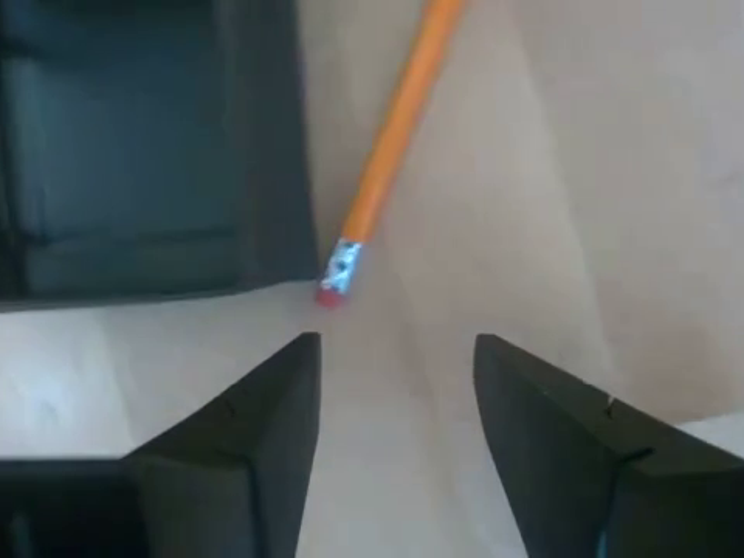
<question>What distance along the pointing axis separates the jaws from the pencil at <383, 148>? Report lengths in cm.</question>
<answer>4 centimeters</answer>
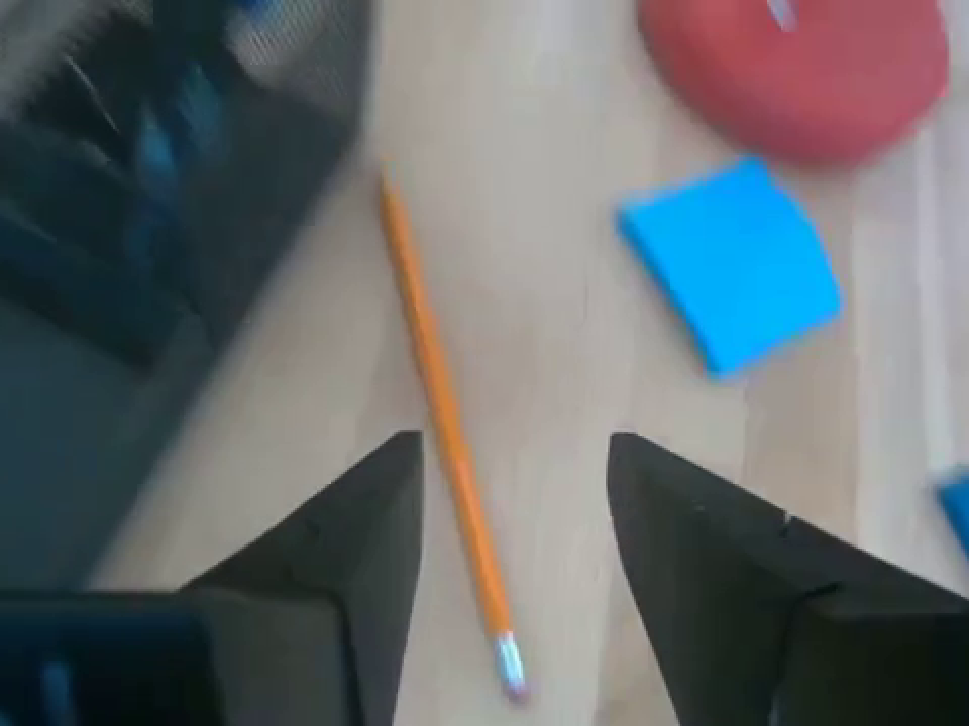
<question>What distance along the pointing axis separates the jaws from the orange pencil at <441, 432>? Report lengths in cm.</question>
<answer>10 centimeters</answer>
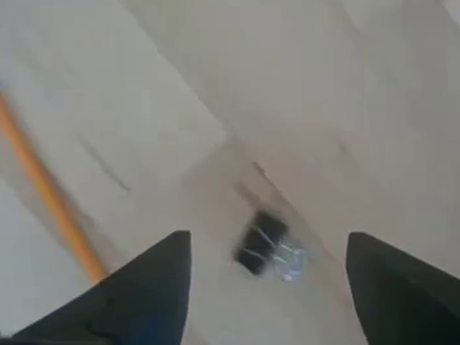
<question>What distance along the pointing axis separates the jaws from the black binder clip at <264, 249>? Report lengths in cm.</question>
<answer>12 centimeters</answer>
